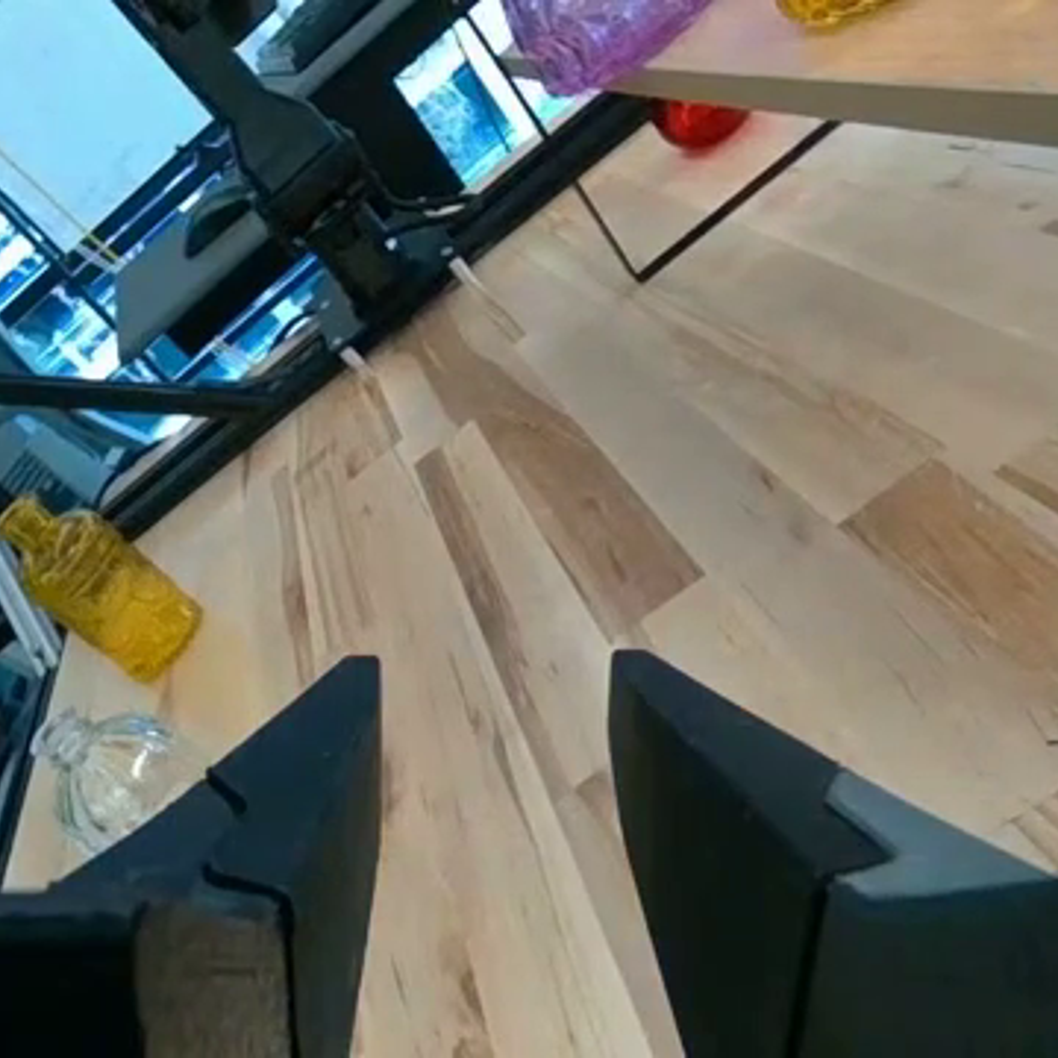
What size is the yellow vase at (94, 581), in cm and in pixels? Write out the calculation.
True size ≈ 13.4 cm
Opposite edges: (10, 506), (178, 657)
Size in pixels = √((178 − 10)² + (657 − 506)²) = 226 px
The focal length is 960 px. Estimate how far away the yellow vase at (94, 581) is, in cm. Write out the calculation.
Depth = focal length × true size / size in pixels = 960 × 13.4 / 226 = 56.9 cm
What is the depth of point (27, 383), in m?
0.737
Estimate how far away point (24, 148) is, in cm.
318.7
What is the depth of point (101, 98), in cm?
311.6
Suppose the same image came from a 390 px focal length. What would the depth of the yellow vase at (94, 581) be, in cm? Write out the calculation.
Depth = focal length × true size / size in pixels = 390 × 13.4 / 226 = 23.1 cm
